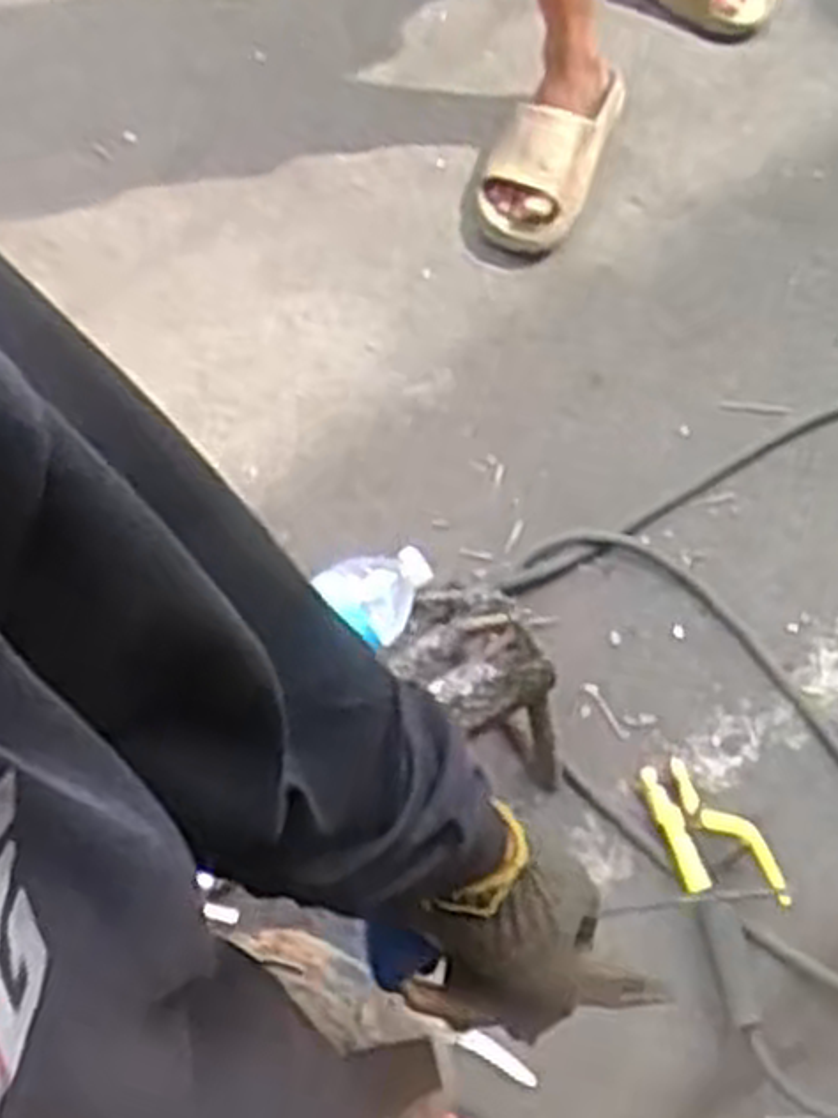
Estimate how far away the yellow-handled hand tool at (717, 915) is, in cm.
126.8
